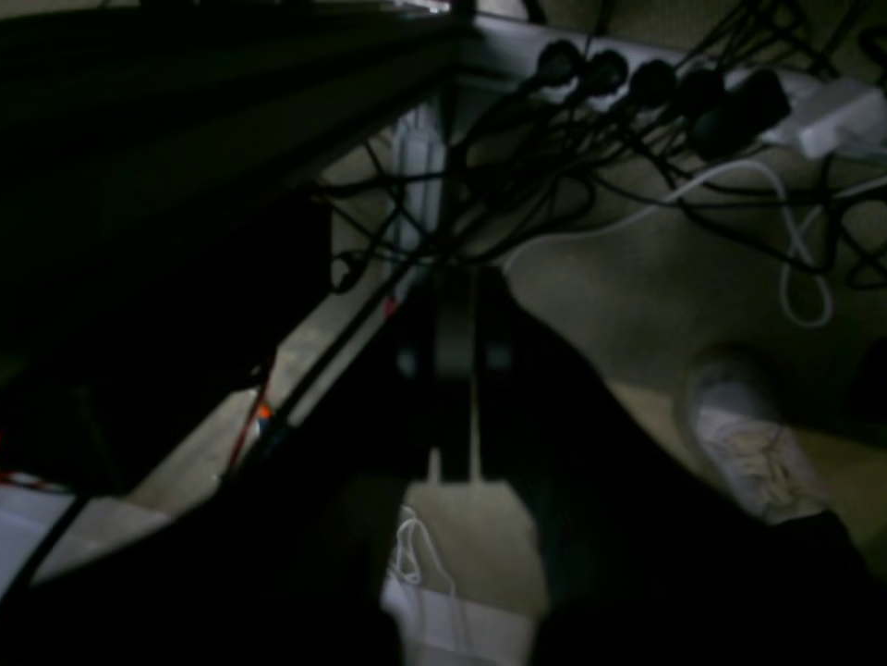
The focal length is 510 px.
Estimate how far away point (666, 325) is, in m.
0.700
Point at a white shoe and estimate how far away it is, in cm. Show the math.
Location: (739, 431)
Edge pixels: (711, 463), (784, 422)
Size in the image = √((784 - 711)² + (463 - 422)²) = 84 px
Actual size ≈ 10.2 cm
Depth = focal length × actual size / size in the image = 510 × 10.2 / 84 = 61.9 cm
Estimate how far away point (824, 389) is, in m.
0.695
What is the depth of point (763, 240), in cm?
61.6
